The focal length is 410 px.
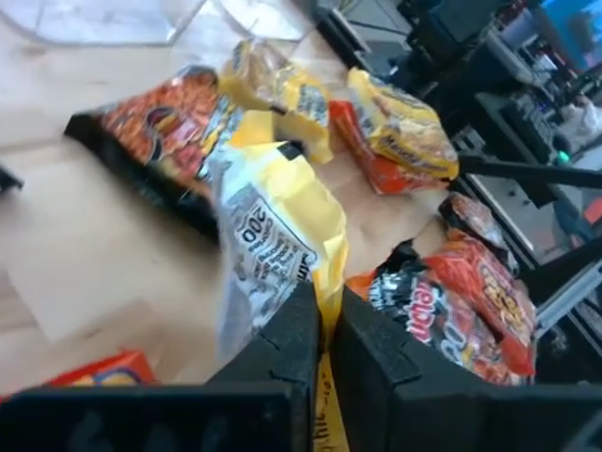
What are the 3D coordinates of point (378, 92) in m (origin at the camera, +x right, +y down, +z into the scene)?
(0.084, -0.147, 0.450)

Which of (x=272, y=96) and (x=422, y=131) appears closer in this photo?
(x=272, y=96)

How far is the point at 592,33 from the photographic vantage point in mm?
1114

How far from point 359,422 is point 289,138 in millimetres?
306

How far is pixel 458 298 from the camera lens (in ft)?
0.908

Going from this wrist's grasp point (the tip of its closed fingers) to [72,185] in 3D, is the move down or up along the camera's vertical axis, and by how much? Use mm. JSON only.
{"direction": "up", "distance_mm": 42}

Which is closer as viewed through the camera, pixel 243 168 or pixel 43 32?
pixel 243 168

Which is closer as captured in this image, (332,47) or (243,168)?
(243,168)

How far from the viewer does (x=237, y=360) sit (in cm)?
6.4

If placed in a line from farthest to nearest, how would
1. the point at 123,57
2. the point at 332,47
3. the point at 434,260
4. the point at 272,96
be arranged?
the point at 332,47 > the point at 434,260 > the point at 272,96 > the point at 123,57

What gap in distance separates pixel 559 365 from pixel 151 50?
68.7 centimetres

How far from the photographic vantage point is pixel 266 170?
0.133 meters

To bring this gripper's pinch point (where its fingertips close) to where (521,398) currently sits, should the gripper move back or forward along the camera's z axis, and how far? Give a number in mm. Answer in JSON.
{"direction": "back", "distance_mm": 74}

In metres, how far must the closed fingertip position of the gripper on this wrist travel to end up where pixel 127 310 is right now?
0.129

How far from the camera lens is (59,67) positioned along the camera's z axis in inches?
10.10

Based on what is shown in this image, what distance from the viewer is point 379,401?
6.2 cm

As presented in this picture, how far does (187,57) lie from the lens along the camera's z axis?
1.187ft

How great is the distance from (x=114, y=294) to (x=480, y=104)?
3.269ft

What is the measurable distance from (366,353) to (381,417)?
0.034 feet

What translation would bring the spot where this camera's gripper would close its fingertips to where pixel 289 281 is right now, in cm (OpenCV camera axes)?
(-0.9, -0.4, 0.4)

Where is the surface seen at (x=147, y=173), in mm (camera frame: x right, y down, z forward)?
(-88, -30, 228)

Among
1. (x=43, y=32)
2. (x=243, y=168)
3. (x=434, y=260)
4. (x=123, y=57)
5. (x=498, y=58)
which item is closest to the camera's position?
(x=243, y=168)

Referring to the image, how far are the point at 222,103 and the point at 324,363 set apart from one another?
0.247 meters

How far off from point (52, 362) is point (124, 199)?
10.0cm

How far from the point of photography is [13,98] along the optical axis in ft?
0.725

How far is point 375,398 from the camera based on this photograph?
0.065 metres

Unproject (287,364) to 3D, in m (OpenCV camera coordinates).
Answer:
(-0.002, 0.022, 0.063)
